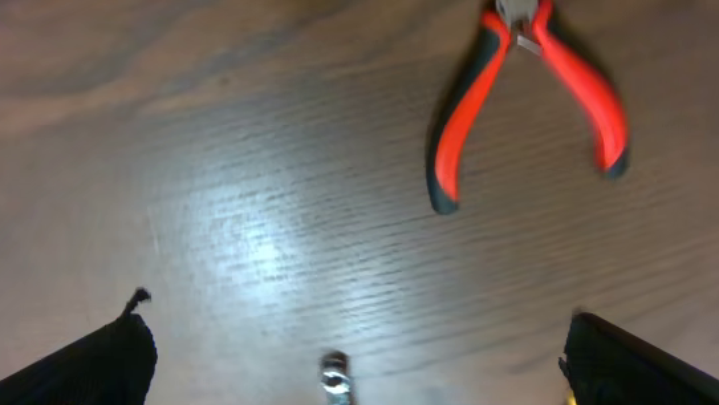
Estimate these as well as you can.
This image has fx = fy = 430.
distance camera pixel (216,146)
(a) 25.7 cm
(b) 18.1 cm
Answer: b
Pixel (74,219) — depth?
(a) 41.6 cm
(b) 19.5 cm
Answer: b
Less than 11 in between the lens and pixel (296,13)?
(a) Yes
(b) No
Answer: a
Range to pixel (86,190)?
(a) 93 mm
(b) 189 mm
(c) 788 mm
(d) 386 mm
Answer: b
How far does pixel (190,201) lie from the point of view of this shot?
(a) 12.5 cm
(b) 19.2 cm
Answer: b
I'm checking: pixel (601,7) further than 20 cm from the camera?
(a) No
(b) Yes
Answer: a
